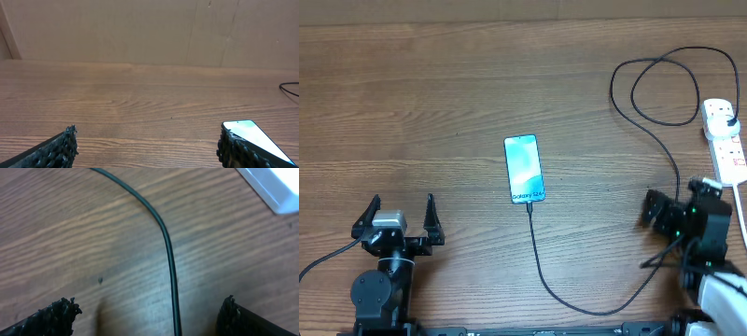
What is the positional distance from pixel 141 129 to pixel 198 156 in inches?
4.72

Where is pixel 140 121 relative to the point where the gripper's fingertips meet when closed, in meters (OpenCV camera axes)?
(-0.020, 0.050, 0.243)

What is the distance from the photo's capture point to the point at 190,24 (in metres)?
0.552

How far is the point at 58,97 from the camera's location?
408 millimetres

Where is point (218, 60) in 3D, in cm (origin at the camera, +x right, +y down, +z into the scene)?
(28.0, -9.8, 61.9)

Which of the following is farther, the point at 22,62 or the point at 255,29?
the point at 22,62

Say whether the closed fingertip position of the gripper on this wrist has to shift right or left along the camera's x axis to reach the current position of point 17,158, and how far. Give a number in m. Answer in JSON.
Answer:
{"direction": "left", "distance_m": 0.051}

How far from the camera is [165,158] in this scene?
0.867ft

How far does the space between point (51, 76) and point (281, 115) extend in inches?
26.80

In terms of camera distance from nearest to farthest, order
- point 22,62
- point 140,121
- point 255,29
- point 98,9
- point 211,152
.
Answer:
point 211,152 → point 140,121 → point 98,9 → point 255,29 → point 22,62

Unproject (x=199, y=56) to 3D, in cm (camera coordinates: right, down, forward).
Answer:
(19.8, -11.3, 61.0)

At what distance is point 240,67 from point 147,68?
0.393m

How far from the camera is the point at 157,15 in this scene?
53.6cm

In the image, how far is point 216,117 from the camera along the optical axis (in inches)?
14.20

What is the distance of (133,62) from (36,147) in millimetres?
568

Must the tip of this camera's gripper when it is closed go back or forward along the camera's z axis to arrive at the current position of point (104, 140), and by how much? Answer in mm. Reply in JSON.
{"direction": "forward", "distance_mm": 198}

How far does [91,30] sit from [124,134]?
0.426m

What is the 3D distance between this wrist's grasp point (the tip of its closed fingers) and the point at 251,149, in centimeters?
5.5

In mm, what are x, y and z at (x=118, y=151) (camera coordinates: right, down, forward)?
(-57, 121, 272)

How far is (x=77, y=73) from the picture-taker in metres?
0.537

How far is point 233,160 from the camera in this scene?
83mm

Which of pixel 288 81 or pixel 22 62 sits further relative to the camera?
pixel 22 62

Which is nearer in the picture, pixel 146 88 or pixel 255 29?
pixel 146 88

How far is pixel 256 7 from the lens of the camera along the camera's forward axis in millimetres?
526

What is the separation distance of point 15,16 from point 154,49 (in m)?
0.513

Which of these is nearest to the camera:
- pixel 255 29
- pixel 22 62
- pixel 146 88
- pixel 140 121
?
pixel 140 121
